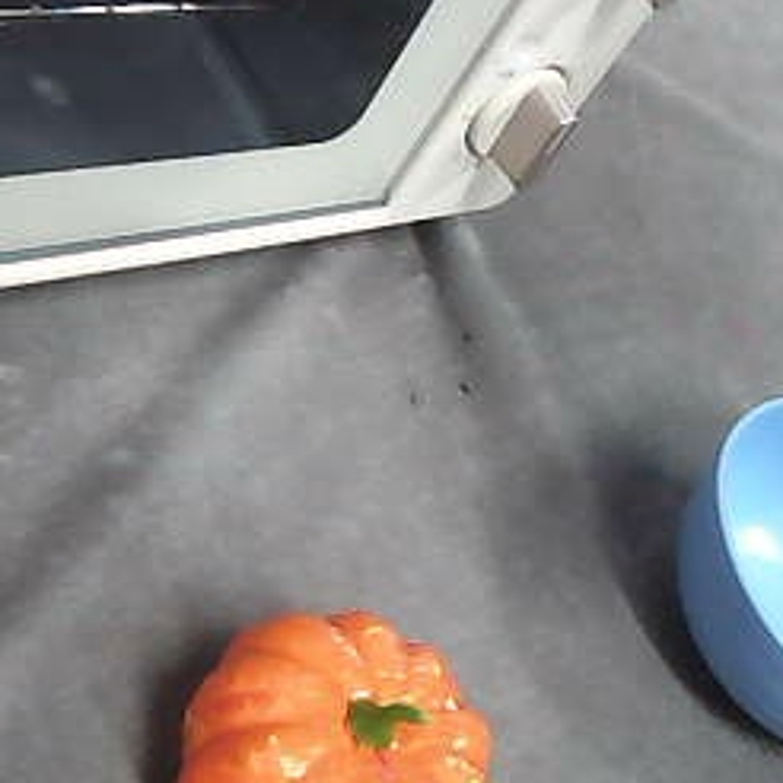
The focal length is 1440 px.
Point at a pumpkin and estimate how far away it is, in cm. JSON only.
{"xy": [335, 762], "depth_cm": 35.2}
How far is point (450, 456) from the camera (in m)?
0.491
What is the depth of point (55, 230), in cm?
41.6
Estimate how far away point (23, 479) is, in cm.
41.1
